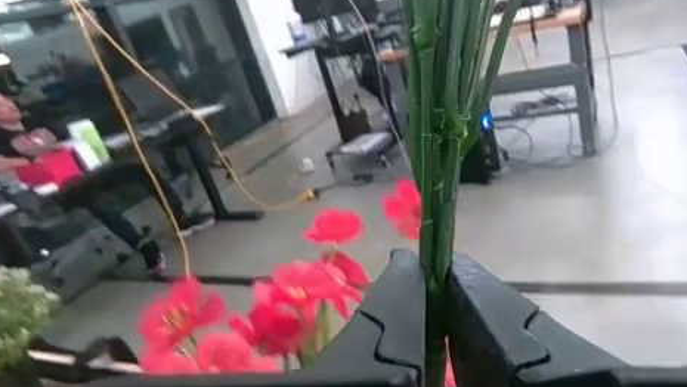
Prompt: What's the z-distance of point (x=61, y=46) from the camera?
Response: 3.50 m

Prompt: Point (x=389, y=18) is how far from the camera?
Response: 3.26 m

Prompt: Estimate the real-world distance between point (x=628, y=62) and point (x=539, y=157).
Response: 1.97 m

